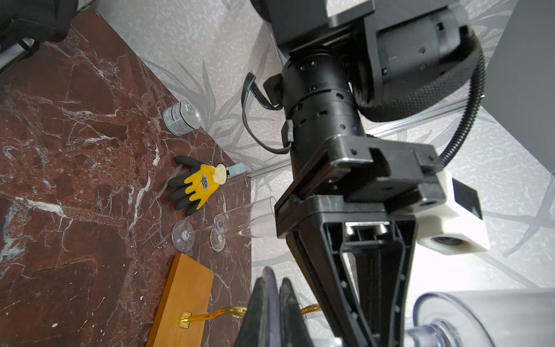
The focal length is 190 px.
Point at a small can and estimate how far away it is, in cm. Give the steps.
Location: (182, 116)
Edges: (166, 127), (197, 110)
Span in pixels = sqrt((197 - 166)^2 + (127 - 110)^2) = 35 px
True span: about 9.4 cm
Depth = focal length * true span / span in pixels = 190 * 9.4 / 35 = 51.0 cm
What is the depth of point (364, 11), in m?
0.13
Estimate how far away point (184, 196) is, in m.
0.47
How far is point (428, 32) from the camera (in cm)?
12.9
